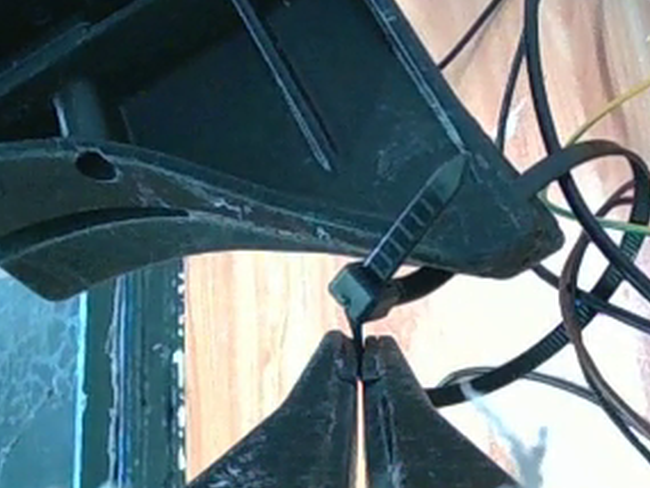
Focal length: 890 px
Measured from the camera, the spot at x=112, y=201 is 17 cm away.
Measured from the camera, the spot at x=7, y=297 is 70 cm away.
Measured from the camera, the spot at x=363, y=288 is 14 cm away.
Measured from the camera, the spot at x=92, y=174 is 16 cm away.
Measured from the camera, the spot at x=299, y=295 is 40 cm away.
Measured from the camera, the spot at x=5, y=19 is 16 cm away.
